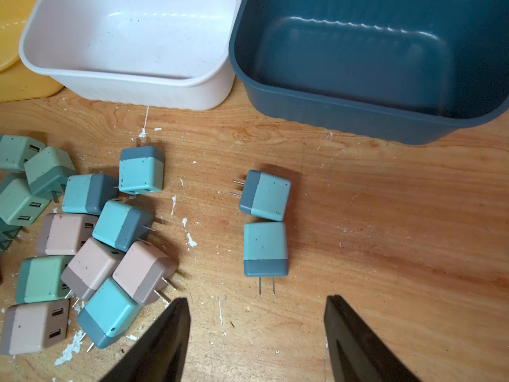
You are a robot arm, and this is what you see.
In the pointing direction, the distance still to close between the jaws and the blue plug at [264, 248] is 3.7 inches.
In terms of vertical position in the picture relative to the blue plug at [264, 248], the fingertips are further down.
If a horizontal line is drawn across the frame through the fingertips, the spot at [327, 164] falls above it.
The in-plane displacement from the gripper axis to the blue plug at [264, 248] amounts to 0.2 inches right and 2.0 inches down.
